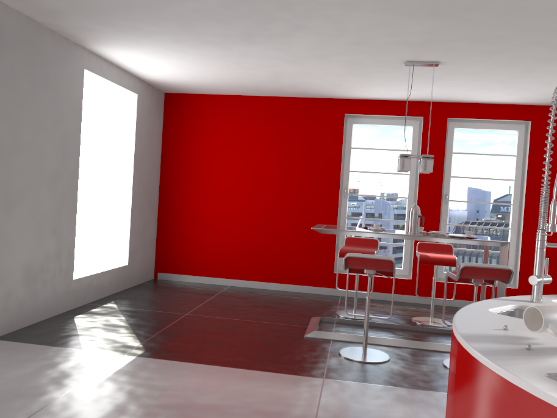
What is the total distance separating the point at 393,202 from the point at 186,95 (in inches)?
125

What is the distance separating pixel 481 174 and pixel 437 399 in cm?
415

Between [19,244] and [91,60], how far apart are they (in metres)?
2.06

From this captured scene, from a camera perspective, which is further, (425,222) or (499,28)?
(425,222)

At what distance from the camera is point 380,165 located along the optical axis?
7202 millimetres

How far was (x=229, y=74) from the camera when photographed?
6.09 meters

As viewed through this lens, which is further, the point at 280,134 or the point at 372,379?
the point at 280,134

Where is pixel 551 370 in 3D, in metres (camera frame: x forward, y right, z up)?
(1.34, 0.67, -0.40)

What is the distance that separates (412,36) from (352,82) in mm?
1788

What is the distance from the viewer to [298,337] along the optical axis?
491cm

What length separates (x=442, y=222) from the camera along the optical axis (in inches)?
279

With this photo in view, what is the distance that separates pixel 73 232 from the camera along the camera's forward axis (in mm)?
5320

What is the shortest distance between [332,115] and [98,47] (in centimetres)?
313

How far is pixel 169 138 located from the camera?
7497mm

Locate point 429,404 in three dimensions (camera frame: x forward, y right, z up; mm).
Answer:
(3458, 964, -1248)

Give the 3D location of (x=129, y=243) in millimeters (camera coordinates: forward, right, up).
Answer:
(6657, -1849, -430)

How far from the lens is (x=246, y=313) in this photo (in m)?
5.72

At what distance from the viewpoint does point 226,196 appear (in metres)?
7.39

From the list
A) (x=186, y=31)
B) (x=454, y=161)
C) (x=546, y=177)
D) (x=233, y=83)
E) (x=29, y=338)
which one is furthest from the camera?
(x=454, y=161)

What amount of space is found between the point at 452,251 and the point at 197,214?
3.38 meters

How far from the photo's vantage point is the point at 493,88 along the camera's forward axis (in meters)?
6.03

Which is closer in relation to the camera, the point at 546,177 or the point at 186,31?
the point at 546,177

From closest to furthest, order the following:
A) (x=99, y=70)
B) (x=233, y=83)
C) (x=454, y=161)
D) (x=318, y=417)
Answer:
(x=318, y=417) → (x=99, y=70) → (x=233, y=83) → (x=454, y=161)
